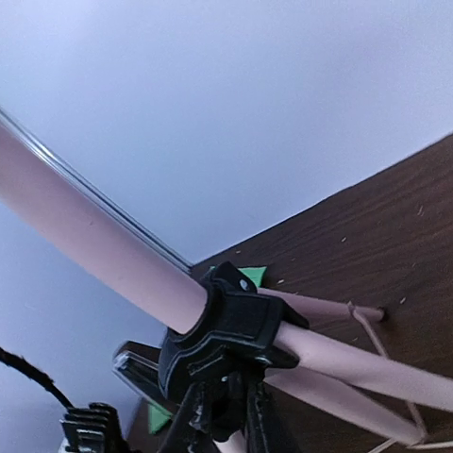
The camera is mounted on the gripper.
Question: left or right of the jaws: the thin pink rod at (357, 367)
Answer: Right!

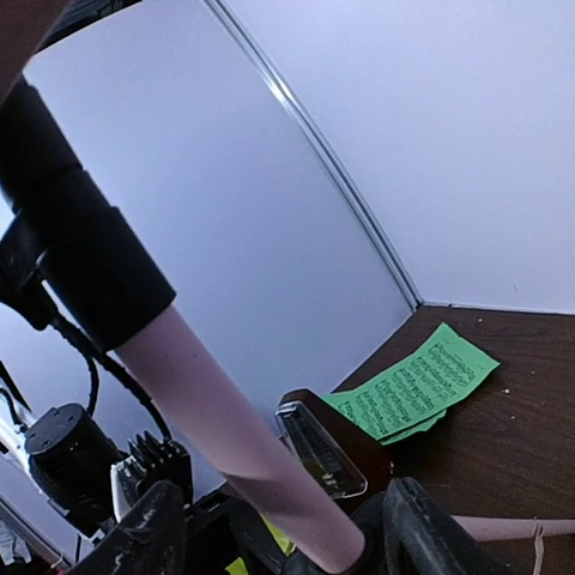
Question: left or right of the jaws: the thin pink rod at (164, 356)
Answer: Left!

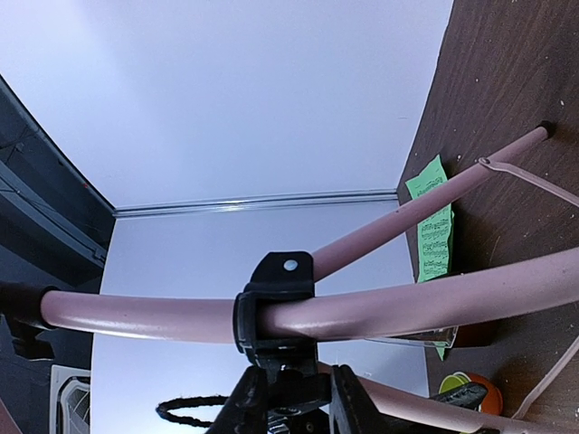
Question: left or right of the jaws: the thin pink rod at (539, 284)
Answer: Right!

